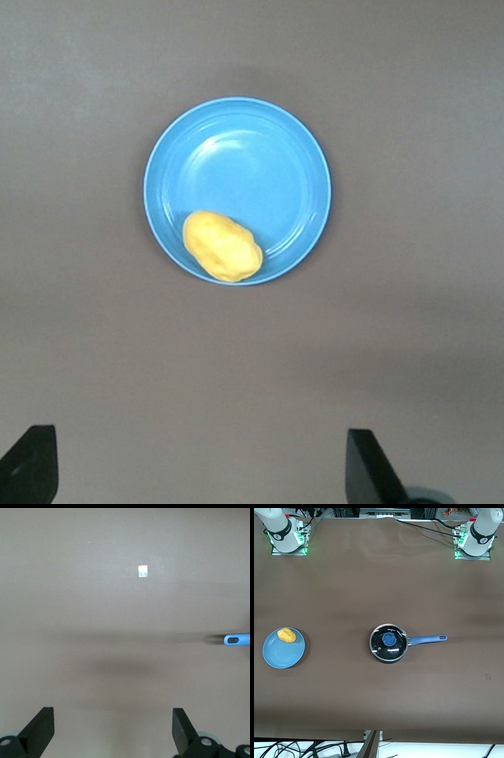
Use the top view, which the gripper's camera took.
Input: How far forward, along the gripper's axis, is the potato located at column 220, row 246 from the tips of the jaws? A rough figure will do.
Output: The potato located at column 220, row 246 is 0.35 meters ahead.
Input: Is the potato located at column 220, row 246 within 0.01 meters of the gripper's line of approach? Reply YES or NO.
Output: NO
